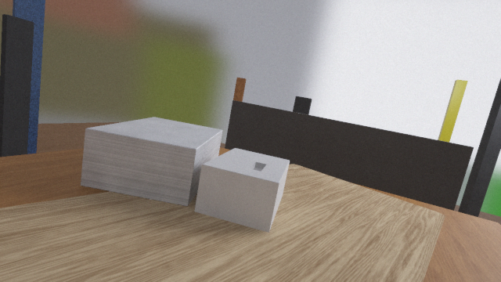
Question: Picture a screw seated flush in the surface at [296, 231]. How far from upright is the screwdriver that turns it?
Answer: 0 degrees

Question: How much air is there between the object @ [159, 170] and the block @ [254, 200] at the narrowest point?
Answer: 1.1 centimeters

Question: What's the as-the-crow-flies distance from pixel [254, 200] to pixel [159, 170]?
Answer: 10.7 centimeters

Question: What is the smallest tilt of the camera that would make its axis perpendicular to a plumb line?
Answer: 9 degrees

